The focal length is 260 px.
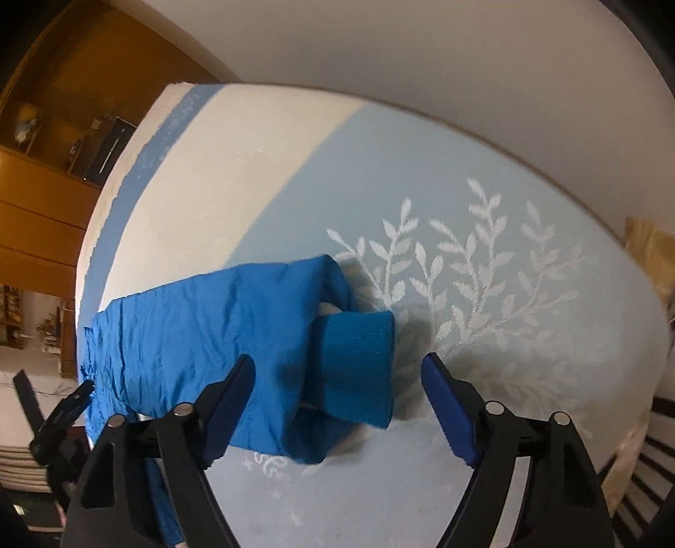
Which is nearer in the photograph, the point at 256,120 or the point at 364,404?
the point at 364,404

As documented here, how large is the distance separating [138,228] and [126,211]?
0.139 meters

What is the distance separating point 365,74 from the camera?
0.158 metres

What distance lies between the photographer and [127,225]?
1.090 ft

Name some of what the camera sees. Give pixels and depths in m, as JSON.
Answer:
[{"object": "sleeve", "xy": [203, 337], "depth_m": 0.174}]

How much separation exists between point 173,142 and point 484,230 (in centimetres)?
44.5

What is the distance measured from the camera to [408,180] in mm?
130

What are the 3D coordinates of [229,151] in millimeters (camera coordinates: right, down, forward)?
(-104, -132, 214)

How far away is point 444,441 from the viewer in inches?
4.02

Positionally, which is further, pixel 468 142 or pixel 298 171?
pixel 298 171

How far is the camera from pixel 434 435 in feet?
0.345

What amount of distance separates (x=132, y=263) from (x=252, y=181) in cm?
24.9

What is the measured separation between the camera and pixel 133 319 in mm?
246

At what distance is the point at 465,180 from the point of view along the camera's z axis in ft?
0.384

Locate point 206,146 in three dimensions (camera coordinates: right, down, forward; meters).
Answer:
(-0.151, -0.163, 0.242)

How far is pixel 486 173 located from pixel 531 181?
27 millimetres

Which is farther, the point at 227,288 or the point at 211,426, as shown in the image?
the point at 227,288

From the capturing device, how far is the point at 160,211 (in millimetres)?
261
